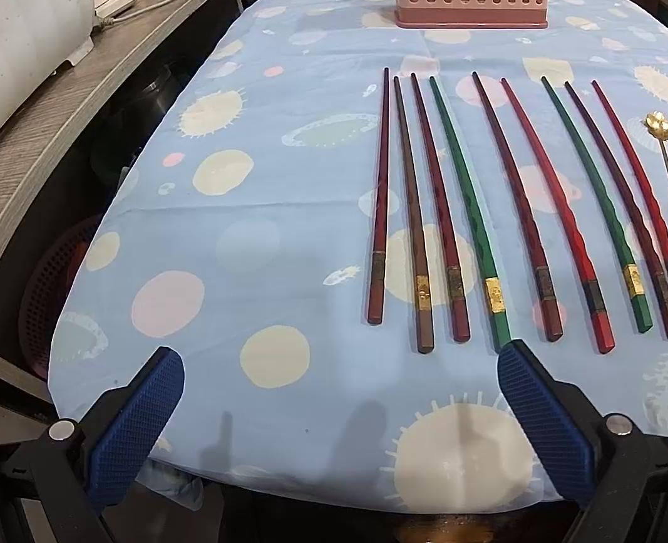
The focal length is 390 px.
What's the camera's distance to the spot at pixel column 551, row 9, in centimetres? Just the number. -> 36.6
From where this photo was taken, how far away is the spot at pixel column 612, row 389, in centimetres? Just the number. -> 14.6
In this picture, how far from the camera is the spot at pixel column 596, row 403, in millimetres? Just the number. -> 145
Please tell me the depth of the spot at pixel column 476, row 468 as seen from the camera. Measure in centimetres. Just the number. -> 14.5
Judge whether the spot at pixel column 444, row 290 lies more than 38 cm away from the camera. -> no
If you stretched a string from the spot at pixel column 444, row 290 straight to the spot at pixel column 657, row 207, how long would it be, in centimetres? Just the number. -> 16.6
